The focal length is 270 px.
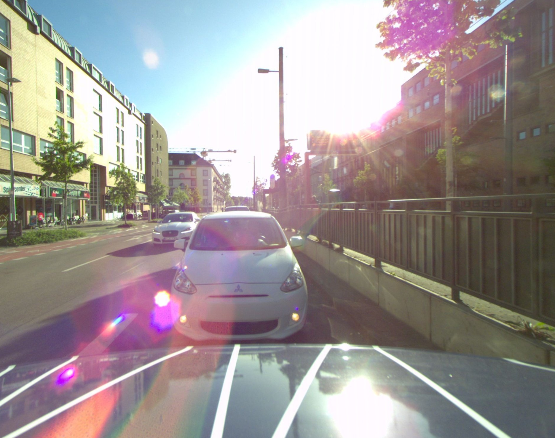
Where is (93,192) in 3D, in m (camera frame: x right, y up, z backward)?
(-23.52, 3.30, -31.10)

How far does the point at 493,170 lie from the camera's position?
32347 mm

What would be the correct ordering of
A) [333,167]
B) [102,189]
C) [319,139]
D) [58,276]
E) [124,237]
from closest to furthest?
[58,276]
[319,139]
[124,237]
[102,189]
[333,167]

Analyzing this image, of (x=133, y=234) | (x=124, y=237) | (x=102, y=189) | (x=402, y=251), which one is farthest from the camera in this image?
(x=102, y=189)

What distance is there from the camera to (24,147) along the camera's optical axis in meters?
19.0

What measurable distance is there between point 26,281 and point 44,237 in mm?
10132

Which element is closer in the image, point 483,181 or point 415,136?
point 483,181

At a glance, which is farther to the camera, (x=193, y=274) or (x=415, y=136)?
(x=415, y=136)

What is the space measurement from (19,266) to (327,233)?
31.9 feet

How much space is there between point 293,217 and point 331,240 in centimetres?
420

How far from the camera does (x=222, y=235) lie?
4848 millimetres

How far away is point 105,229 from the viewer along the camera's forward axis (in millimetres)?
22735

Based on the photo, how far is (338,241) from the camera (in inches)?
230

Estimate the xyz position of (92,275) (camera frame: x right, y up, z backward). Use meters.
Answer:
(-4.93, -1.52, -6.55)

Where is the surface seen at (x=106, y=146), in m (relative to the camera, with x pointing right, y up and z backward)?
(-22.45, 9.41, -31.86)

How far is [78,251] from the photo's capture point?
10.8 m

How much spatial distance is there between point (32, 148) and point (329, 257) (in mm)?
26838

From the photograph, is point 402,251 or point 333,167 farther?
point 333,167

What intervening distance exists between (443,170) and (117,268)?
1898cm

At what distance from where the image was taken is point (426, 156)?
44574 mm

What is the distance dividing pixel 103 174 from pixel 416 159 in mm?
46914

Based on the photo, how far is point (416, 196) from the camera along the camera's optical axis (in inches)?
1831

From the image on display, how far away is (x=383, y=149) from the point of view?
5483 centimetres
